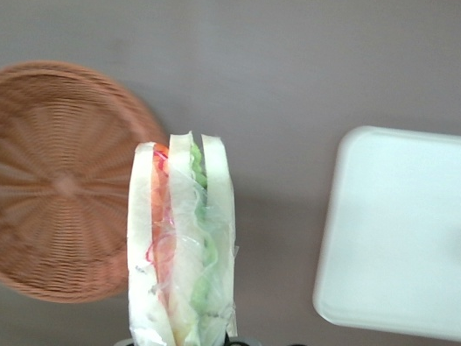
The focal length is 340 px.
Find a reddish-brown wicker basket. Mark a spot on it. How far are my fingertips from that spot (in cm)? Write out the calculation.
Where the fingertips would meet: at (185, 305), depth: about 16.3 cm
Reddish-brown wicker basket: at (42, 138), depth: about 44.0 cm
Forward = object depth - fingertip depth = 44.0 - 16.3 = 27.7 cm
Right of the fingertips: about -20.7 cm
Down from the fingertips: about -12.8 cm
Straight-line distance = sqrt(forward^2 + right^2 + down^2) = sqrt(27.7^2 + (-20.7)^2 + (-12.8)^2) = 36.9 cm
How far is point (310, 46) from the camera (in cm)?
41.1
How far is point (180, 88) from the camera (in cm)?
42.8
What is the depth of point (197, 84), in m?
0.426
